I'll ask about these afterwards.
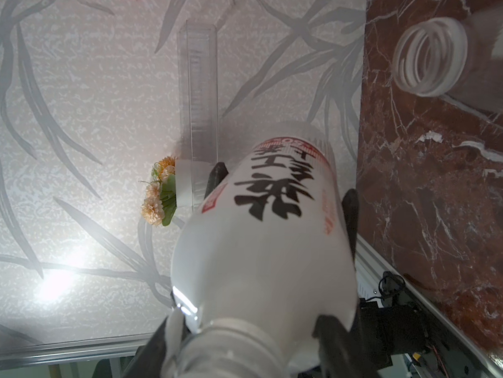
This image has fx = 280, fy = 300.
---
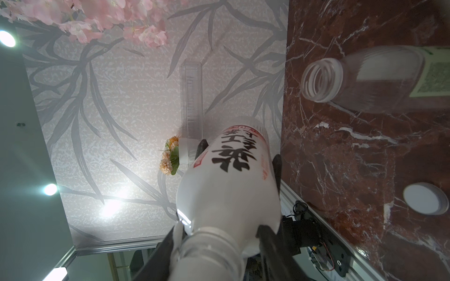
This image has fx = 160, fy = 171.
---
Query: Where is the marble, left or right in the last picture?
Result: right
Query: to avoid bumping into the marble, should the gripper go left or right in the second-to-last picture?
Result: left
